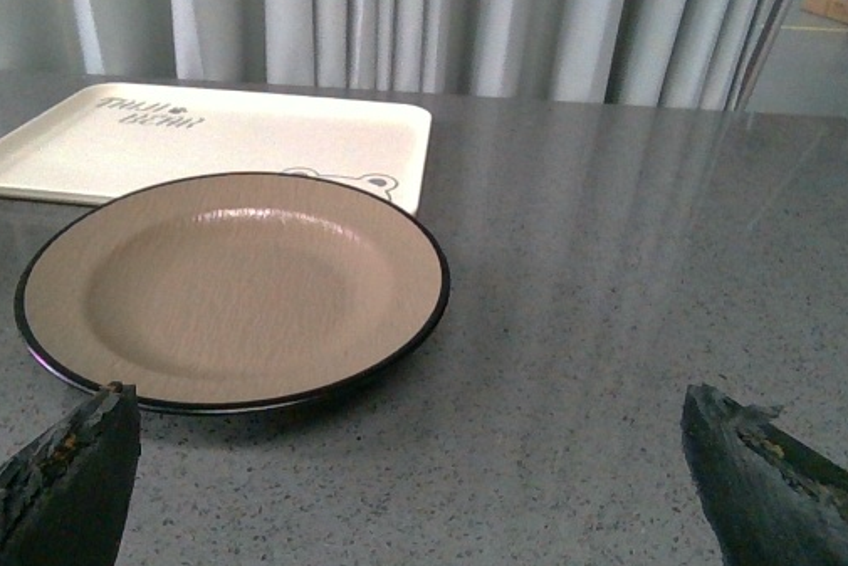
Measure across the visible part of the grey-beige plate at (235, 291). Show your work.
True size ≈ 21.2 cm
Opposite edges: (17, 293), (447, 293)
Size in the image = 447 − 17 = 430 px
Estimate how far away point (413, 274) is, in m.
0.358
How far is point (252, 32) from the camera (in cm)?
78.5
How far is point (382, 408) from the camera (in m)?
0.328
